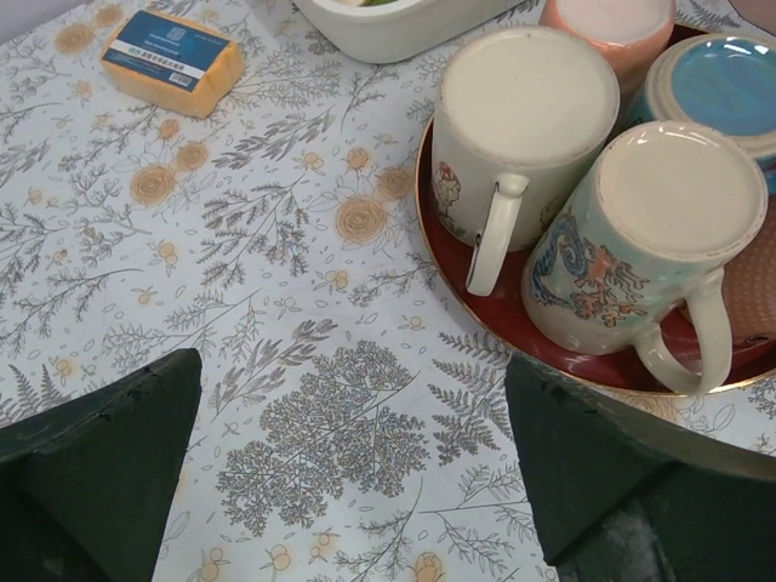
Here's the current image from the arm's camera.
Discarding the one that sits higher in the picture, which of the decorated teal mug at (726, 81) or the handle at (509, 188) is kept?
The handle
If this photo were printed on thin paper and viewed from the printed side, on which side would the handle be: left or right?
Right
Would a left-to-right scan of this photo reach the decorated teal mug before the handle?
No
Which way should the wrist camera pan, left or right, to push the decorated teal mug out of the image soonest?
Left
